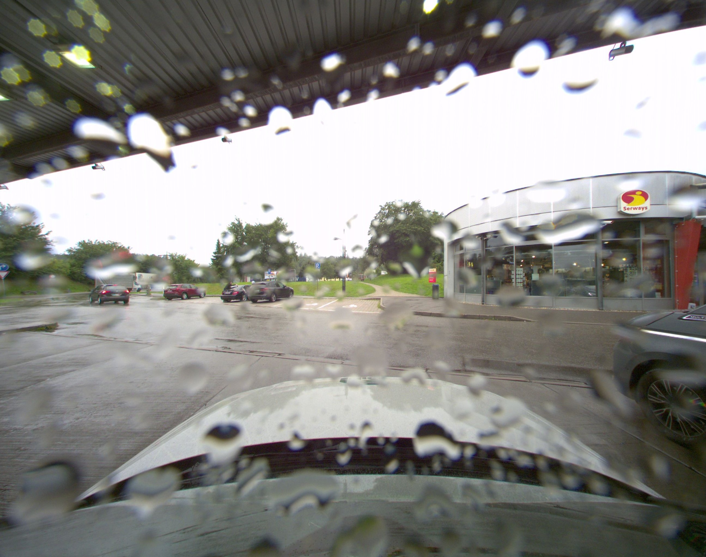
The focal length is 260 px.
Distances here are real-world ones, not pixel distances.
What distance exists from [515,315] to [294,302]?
1470 centimetres

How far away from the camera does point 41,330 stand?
859cm

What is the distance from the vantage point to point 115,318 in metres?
11.7

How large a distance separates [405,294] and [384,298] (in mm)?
3251

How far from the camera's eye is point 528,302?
12.2m

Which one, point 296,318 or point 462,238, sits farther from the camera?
point 462,238

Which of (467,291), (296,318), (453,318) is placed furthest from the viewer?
(467,291)

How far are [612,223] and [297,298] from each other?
20660mm

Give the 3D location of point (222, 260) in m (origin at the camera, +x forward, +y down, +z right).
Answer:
(47.58, -2.91, -24.44)

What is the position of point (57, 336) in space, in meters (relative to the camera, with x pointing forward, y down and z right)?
(7.53, 1.67, -8.55)

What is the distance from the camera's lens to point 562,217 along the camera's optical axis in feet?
36.7

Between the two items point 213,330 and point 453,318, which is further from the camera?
point 453,318

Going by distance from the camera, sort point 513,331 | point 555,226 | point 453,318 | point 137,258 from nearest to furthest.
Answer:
point 513,331 < point 453,318 < point 555,226 < point 137,258

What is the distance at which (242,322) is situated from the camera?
1005cm

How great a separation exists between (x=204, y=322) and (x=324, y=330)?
515 cm

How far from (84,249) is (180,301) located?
51.8m

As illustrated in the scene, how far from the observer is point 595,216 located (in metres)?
10.7

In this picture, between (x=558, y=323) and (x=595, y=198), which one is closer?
(x=558, y=323)

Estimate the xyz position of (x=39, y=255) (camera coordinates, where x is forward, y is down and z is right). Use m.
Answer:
(42.06, -3.42, -50.76)

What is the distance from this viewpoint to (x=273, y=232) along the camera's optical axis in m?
50.9

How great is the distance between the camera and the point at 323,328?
8.33 meters

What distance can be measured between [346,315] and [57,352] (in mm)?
8457

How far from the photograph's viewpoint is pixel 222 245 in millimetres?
52854
